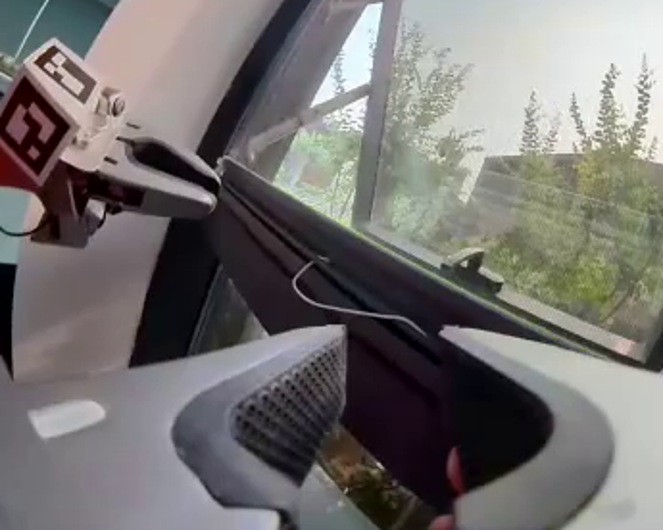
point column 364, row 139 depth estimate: 0.644 m
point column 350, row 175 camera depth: 0.703 m
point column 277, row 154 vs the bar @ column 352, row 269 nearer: the bar @ column 352, row 269
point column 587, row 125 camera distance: 0.298 m
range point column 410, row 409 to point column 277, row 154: 0.519 m
